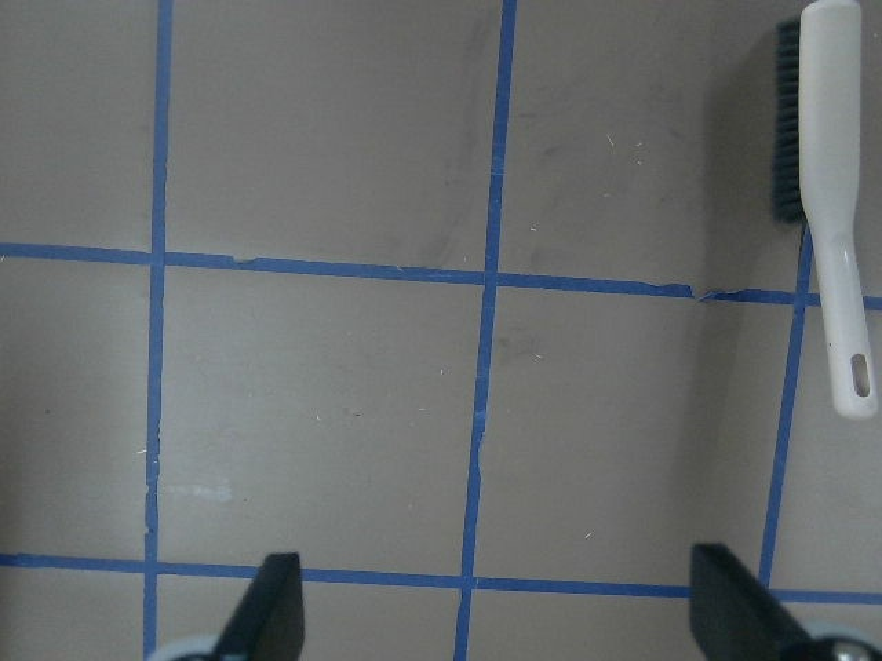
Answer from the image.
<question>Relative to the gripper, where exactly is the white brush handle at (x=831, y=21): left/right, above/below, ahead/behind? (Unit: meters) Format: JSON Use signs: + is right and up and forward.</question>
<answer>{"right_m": 0.24, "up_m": 0.23, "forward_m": 0.28}</answer>
